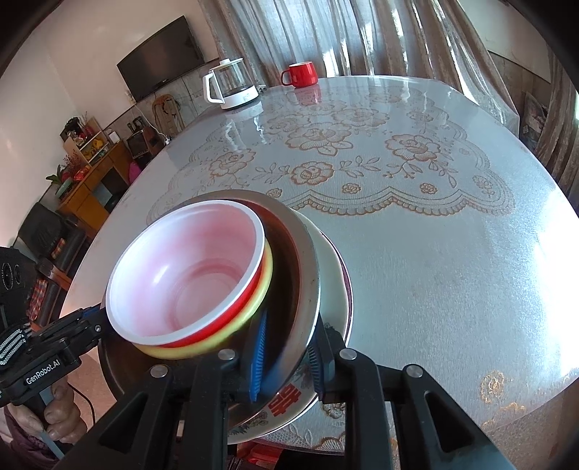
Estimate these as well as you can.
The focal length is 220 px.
Which lies at a shorter distance from the camera: the red mug seen at (300, 74) or the surface at (187, 398)?
Answer:
The surface at (187, 398) is closer.
the camera and the round table seen at (434, 260) less than 0.1 m apart? (Y/N)
Answer:
N
The surface at (270, 73) closer than the red bowl seen at (188, 275)? (Y/N)
Answer:
N
